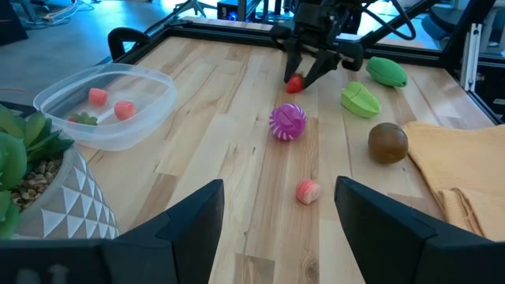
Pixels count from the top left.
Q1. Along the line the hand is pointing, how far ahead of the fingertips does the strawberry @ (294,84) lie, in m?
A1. 0.405 m

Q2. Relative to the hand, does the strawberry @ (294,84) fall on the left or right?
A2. right

